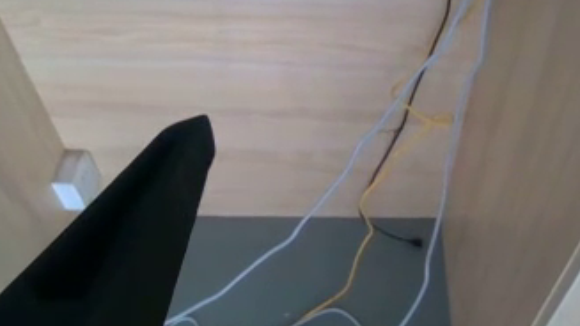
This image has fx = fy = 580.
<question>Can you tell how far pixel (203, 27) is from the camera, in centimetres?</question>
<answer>That's 98.5 cm.</answer>
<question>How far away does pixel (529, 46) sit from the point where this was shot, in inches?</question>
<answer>Maybe 27.2 in.</answer>
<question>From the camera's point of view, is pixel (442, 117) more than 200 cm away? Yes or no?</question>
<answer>No</answer>
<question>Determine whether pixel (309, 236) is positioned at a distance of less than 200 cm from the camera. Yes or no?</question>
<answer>Yes</answer>
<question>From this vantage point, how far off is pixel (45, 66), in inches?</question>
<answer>Pixel (45, 66) sits about 42.9 in away.</answer>
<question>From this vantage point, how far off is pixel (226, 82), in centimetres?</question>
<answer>Pixel (226, 82) sits about 106.5 cm away.</answer>
